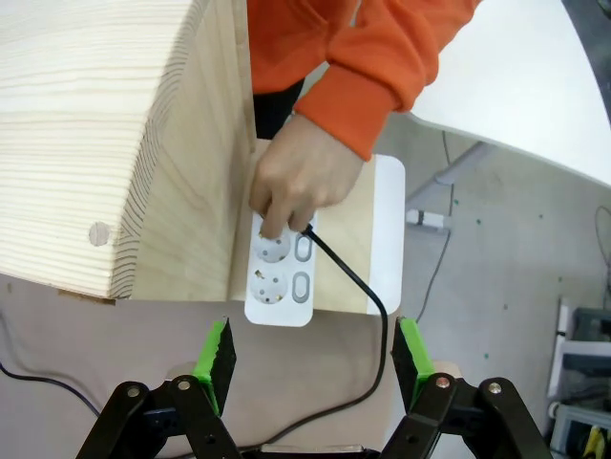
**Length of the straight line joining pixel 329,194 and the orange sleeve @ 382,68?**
That's roughly 11.9 cm.

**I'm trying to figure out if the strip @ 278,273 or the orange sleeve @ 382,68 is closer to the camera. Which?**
The orange sleeve is closest.

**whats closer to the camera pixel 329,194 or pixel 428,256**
That's pixel 329,194.

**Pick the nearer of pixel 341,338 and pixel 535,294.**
Should be pixel 341,338.

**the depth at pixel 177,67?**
The camera is 11.8 cm from pixel 177,67.

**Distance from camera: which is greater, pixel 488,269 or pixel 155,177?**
Looks like pixel 488,269.

